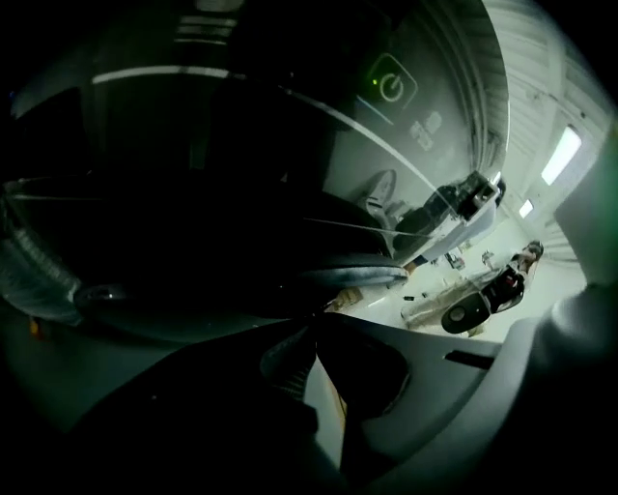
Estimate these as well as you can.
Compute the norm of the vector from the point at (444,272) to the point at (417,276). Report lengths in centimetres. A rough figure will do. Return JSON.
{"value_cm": 146}
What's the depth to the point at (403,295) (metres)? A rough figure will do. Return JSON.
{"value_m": 1.64}
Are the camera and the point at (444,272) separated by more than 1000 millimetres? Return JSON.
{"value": true}
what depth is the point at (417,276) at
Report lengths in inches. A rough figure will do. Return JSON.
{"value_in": 79}
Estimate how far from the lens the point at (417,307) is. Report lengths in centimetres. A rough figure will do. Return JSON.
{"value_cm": 156}
